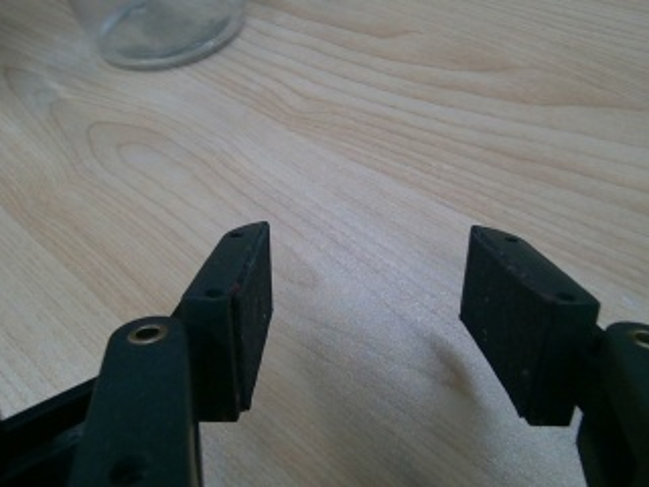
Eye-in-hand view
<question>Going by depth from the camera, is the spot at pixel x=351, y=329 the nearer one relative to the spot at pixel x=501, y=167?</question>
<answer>yes</answer>
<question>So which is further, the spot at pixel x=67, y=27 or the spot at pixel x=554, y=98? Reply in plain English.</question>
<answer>My answer is the spot at pixel x=67, y=27.</answer>
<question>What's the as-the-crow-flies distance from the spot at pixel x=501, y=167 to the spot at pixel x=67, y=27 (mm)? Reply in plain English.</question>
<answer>~234 mm</answer>
